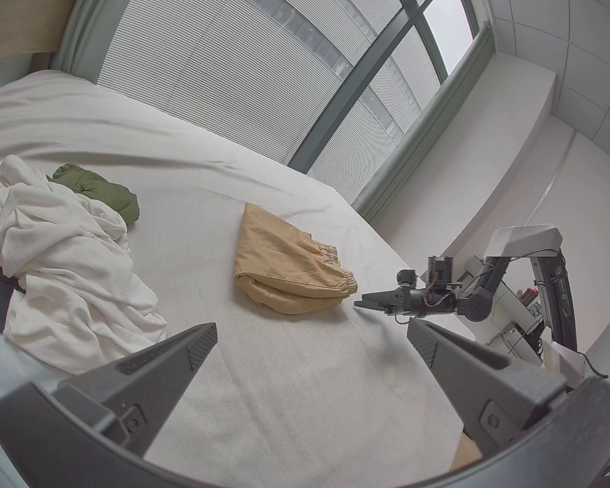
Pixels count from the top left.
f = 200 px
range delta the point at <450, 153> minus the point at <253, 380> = 141cm
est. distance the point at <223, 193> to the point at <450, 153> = 215cm
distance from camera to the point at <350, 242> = 80cm
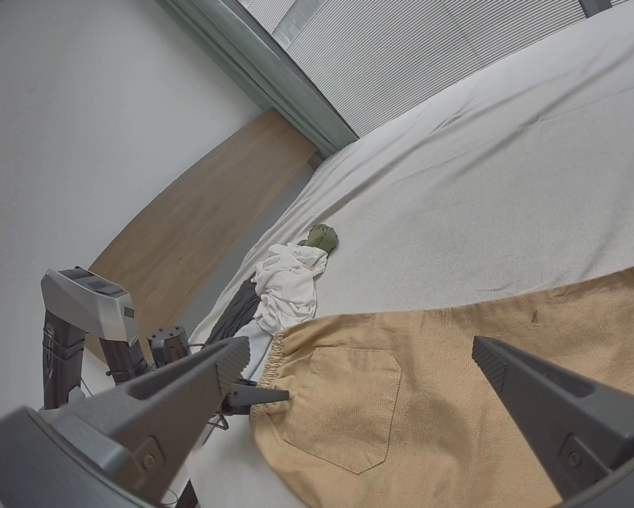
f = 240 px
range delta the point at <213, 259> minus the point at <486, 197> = 75cm
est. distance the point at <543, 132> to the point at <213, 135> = 139cm
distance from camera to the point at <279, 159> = 129cm
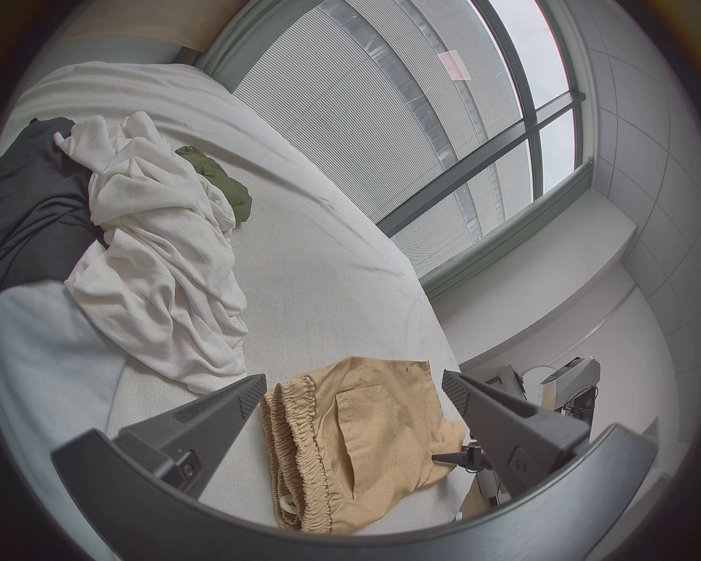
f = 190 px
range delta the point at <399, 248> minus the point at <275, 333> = 135cm
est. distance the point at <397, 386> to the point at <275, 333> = 25cm
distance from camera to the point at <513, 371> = 156cm
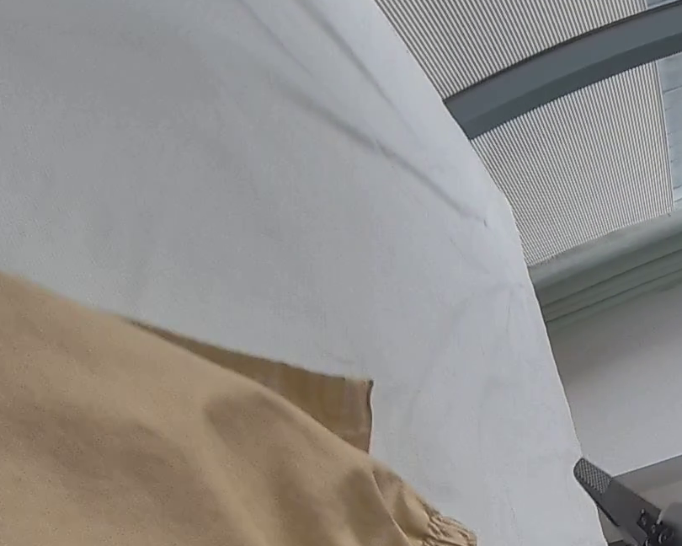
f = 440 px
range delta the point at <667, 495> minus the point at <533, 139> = 21cm
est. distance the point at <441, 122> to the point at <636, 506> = 93cm
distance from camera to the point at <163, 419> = 13cm
